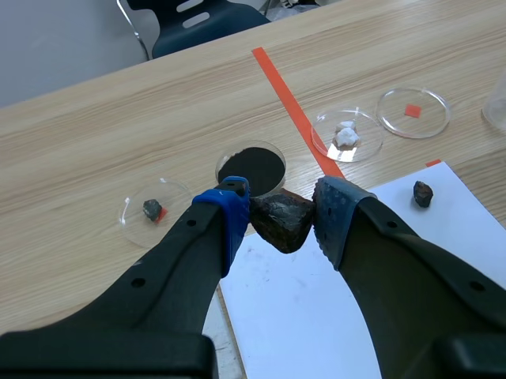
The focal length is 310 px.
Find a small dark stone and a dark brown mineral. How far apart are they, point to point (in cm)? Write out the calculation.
Small dark stone: at (152, 208), depth ~ 35.6 cm
Dark brown mineral: at (282, 225), depth ~ 13.9 cm
Offset in the image plane ~ 13.1 cm
Depth offset = 35.6 - 13.9 = 21.7 cm
Total distance = sqrt(offset in the image plane**2 + depth offset**2) = sqrt(13.1**2 + 21.7**2) = 25.3 cm
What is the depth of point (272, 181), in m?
0.375
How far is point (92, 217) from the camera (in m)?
0.382
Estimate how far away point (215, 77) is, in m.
0.497
